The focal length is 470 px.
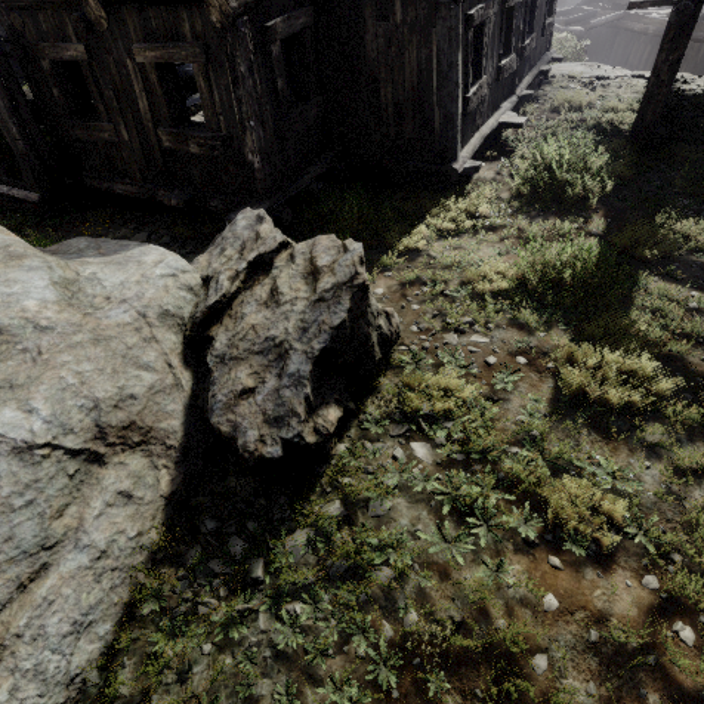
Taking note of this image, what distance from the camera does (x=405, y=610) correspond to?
3.39 m

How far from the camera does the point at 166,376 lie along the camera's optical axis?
450cm

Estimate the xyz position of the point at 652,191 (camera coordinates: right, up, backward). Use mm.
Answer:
(5278, 2801, -8141)

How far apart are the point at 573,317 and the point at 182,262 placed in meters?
4.59

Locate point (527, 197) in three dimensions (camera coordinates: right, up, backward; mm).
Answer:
(3056, 2674, -8150)

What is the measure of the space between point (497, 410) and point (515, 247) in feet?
11.3

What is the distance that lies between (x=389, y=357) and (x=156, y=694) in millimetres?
3607

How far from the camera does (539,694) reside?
2.96 m

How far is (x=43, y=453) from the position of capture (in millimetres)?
3614

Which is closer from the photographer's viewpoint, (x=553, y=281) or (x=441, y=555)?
(x=441, y=555)

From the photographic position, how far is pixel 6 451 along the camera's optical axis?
11.4 ft

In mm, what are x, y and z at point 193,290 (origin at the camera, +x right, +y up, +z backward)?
(-1708, 660, -5205)

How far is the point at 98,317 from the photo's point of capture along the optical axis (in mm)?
4459

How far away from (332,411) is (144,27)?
20.9 ft

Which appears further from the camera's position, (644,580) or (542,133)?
(542,133)

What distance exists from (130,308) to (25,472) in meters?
1.73

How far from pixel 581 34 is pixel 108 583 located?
35447 mm

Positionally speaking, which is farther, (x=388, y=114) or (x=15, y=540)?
(x=388, y=114)

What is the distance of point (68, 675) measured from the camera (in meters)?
3.16

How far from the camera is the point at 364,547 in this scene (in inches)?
144

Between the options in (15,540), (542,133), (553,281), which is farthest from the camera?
(542,133)

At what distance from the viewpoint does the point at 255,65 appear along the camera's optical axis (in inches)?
263

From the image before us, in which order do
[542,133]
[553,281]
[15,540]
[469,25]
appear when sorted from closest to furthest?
[15,540] → [553,281] → [469,25] → [542,133]
